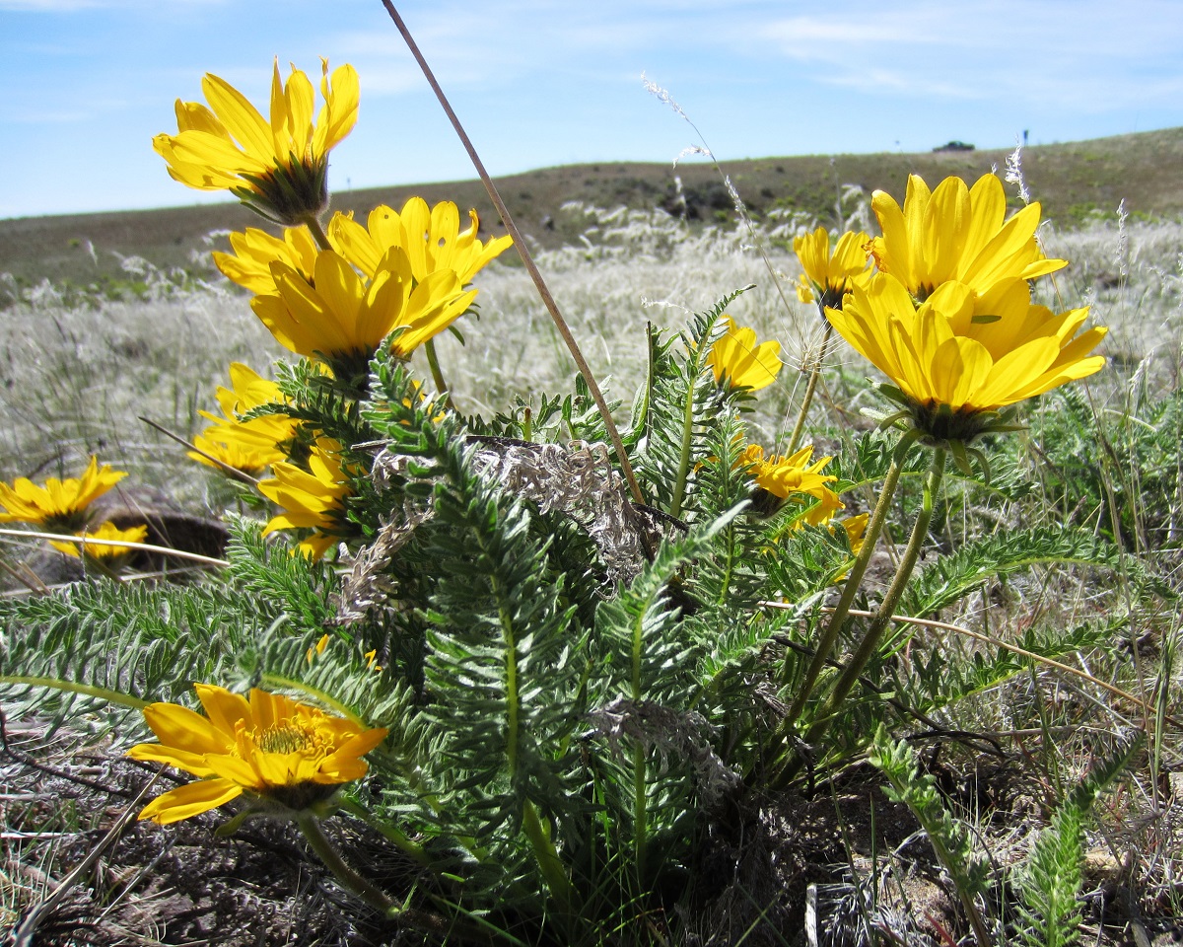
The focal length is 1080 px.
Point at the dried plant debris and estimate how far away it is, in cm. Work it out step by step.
Location: (667, 740)
Edges: (601, 706), (741, 781)
Apparent span = √((741 − 601)² + (781 − 706)²) = 159 px
Actual span ≈ 3.8 cm
Distance from the camera = focal length × actual span / apparent span = 1080 × 3.8 / 159 = 25.8 cm
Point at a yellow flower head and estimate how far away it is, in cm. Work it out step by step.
Location: (965, 349)
Edges: (835, 327), (1102, 363)
Apparent span = √((1102 − 835)² + (363 − 327)²) = 269 px
Actual span ≈ 6.3 cm
Distance from the camera = focal length × actual span / apparent span = 1080 × 6.3 / 269 = 25.3 cm
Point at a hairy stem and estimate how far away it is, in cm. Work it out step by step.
Location: (850, 585)
Edges: (786, 729), (909, 440)
Apparent span = √((909 − 786)² + (729 − 440)²) = 314 px
Actual span ≈ 8.0 cm
Distance from the camera = focal length × actual span / apparent span = 1080 × 8.0 / 314 = 27.5 cm
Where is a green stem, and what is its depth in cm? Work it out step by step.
Location: (877, 620)
Edges: (783, 786), (944, 452)
Apparent span = √((944 − 783)² + (786 − 452)²) = 371 px
Actual span ≈ 9.6 cm
Distance from the camera = focal length × actual span / apparent span = 1080 × 9.6 / 371 = 27.9 cm
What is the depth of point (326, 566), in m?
0.343
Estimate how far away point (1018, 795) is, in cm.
33.8
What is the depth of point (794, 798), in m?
0.319
